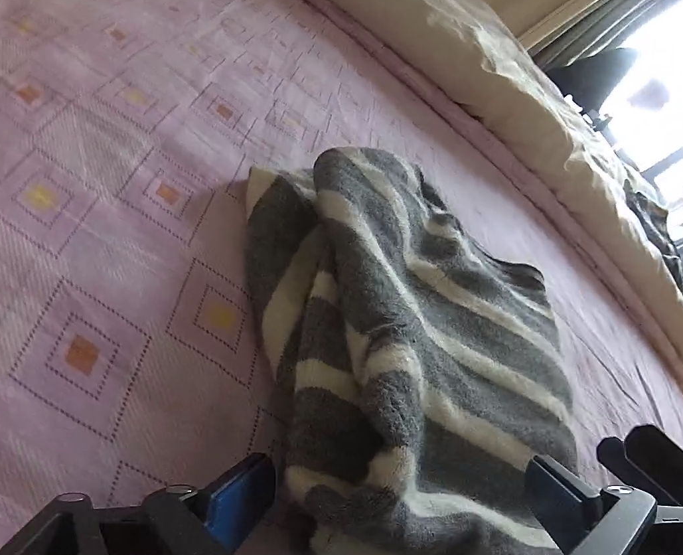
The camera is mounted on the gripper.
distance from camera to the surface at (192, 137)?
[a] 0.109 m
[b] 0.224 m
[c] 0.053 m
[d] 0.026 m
[b] 0.224 m

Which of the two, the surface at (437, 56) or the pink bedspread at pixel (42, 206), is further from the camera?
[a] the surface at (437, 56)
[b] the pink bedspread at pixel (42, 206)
[a] the surface at (437, 56)

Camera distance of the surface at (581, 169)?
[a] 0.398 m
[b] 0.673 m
[b] 0.673 m

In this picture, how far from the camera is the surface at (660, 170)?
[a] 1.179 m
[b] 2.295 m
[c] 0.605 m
[b] 2.295 m

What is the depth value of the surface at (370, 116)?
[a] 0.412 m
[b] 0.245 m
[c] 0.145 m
[a] 0.412 m

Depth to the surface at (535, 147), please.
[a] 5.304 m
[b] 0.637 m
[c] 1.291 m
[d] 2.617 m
[b] 0.637 m

